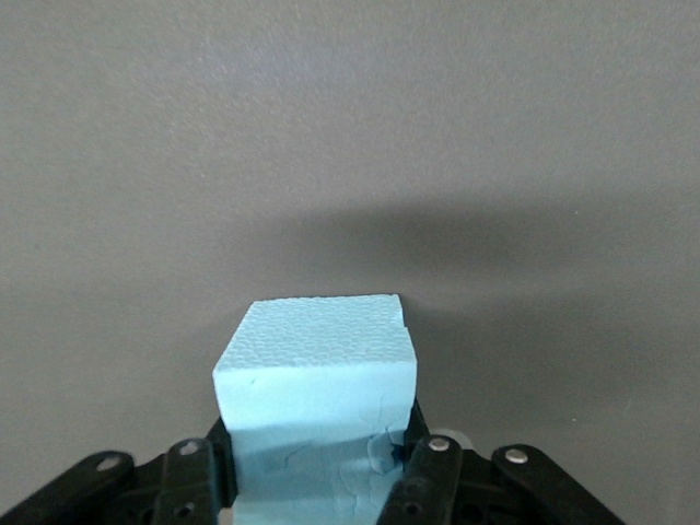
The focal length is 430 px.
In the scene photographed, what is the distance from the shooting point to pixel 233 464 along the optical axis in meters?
0.13

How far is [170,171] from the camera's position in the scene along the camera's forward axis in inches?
6.40

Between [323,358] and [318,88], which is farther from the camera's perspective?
[318,88]

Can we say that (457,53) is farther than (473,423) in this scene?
No

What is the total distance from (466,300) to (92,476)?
0.14 meters

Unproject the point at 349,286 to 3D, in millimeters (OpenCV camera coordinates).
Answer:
(-2, 8, 173)

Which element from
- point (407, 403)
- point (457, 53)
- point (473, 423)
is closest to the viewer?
point (407, 403)

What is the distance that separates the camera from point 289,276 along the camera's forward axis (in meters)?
0.17

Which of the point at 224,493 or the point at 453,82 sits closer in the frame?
the point at 224,493

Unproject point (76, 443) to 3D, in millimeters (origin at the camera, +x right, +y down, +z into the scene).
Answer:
(-127, 81, 192)

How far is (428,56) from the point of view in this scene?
15.2 centimetres

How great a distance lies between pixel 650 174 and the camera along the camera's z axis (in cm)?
16.1

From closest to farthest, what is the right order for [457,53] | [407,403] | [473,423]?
[407,403], [457,53], [473,423]

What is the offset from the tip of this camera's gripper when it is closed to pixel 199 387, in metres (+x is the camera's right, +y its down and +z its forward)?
(-0.057, -0.010, 0.020)

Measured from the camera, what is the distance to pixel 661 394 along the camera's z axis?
183mm

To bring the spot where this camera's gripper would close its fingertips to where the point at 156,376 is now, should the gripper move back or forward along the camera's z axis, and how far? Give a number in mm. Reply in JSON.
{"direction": "forward", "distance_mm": 19}

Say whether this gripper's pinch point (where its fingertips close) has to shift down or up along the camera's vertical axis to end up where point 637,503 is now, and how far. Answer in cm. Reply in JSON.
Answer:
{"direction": "down", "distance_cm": 4.9}

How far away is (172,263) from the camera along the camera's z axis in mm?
171

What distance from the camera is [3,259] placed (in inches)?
6.76

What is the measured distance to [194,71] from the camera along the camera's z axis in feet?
0.50

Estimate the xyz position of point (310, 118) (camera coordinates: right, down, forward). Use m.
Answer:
(-0.016, -0.055, 0.157)

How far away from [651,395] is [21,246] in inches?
10.74

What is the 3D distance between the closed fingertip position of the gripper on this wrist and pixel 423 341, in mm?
52

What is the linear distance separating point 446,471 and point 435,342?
0.264ft

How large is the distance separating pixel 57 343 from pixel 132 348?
0.03 m

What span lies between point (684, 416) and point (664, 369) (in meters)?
0.03

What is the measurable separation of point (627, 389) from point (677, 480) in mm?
55
